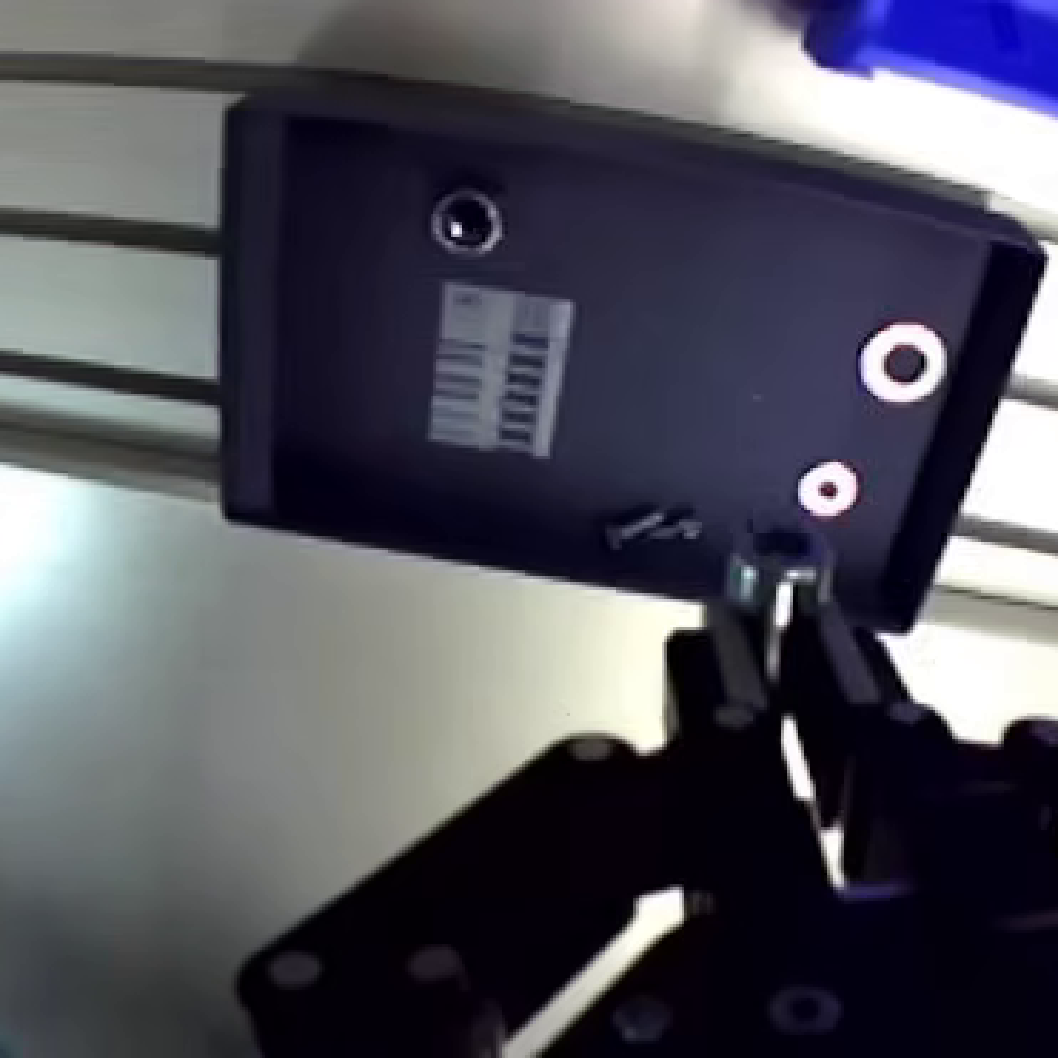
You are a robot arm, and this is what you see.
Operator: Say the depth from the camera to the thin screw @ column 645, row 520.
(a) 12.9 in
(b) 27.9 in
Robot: a
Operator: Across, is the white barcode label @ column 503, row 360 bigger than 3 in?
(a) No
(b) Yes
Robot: a
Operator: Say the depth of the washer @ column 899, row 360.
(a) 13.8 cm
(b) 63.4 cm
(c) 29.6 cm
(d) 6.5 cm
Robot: c
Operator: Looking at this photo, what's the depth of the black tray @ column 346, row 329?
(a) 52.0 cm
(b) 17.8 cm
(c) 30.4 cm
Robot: c
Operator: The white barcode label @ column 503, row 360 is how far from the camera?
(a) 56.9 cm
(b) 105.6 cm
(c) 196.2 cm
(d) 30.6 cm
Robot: d
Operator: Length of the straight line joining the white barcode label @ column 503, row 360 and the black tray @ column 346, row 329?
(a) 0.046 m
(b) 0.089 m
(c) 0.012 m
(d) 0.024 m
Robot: a
